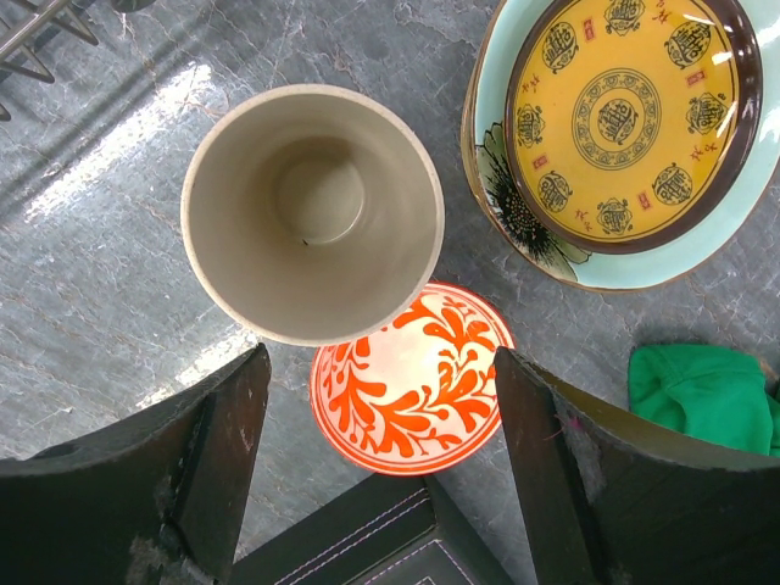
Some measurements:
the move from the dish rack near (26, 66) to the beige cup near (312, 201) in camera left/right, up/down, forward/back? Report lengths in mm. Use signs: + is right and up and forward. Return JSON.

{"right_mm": 141, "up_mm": -62, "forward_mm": 39}

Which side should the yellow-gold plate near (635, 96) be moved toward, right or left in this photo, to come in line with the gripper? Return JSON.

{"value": "left"}

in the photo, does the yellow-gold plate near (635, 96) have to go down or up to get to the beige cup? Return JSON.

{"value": "down"}

